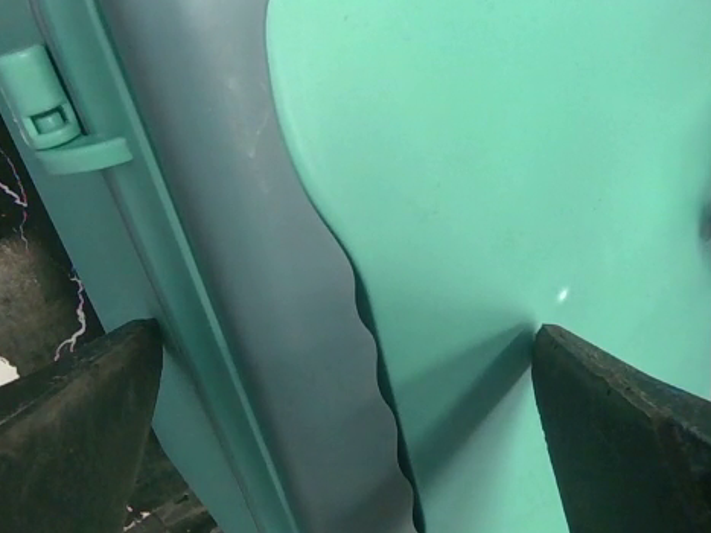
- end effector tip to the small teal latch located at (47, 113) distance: 77 mm.
